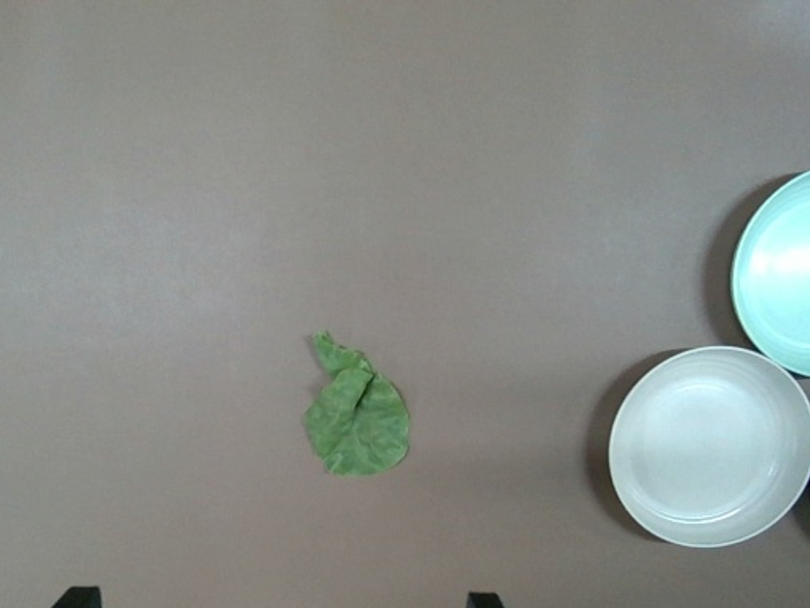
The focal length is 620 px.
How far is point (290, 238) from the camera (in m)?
0.60
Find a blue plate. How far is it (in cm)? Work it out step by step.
Position in the image: (782, 259)
Opposite edges: (780, 189), (780, 364)
Span in the image = 364 - 189 = 175 px
True span ~ 16.2 cm
Distance = focal length * true span / span in the image = 620 * 16.2 / 175 = 57.4 cm
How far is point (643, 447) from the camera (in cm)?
60.4
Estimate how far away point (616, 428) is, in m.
0.59
